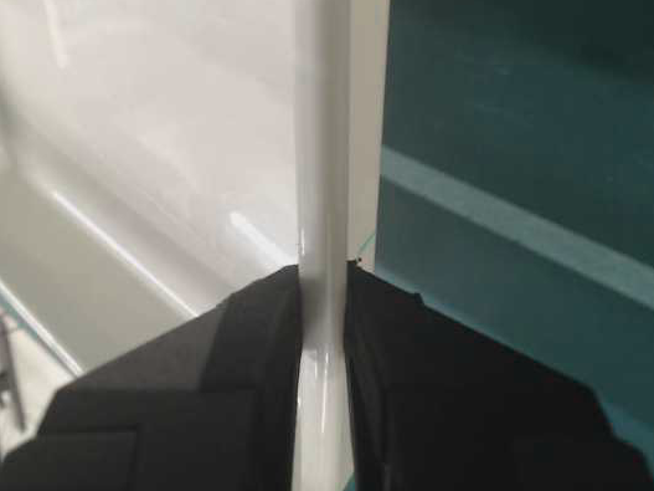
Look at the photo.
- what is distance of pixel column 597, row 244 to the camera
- Approx. 0.238 m.
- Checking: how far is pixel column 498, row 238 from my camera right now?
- Approx. 0.261 m.
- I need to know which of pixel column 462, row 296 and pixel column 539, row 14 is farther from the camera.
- Pixel column 462, row 296.
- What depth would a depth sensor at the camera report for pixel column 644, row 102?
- Approx. 0.216 m.
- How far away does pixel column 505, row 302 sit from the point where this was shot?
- Approx. 0.268 m.
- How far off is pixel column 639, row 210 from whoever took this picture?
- Approx. 0.225 m.
